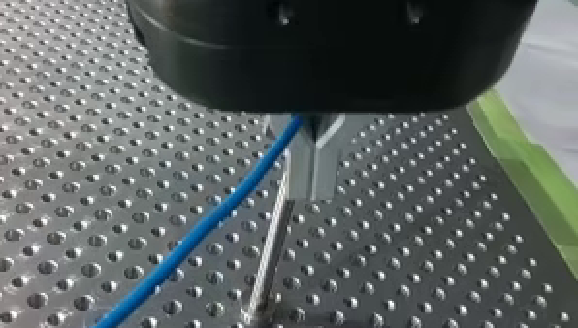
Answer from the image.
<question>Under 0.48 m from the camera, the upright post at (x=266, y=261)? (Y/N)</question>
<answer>Y</answer>
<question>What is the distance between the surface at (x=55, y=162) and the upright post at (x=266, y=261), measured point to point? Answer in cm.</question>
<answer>Estimated: 15.7 cm.</answer>
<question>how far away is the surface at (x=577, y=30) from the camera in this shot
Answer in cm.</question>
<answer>I'd estimate 79.3 cm.</answer>
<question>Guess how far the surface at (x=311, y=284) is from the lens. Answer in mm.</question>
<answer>I'd say 307 mm.</answer>
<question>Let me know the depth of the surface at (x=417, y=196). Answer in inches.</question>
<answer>Roughly 15.3 in.</answer>
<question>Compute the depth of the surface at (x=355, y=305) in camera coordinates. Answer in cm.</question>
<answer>Approximately 30.1 cm.</answer>
